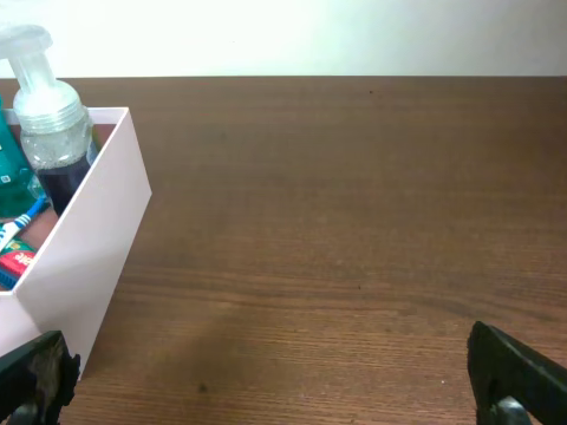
Euclidean distance the point at (x=457, y=226) to the point at (x=399, y=227) (mm): 51
Euclidean distance the point at (x=26, y=131) to the container wall near (x=77, y=250) (mm): 95
closer: the point at (x=26, y=131) or the point at (x=462, y=36): point at (x=26, y=131)
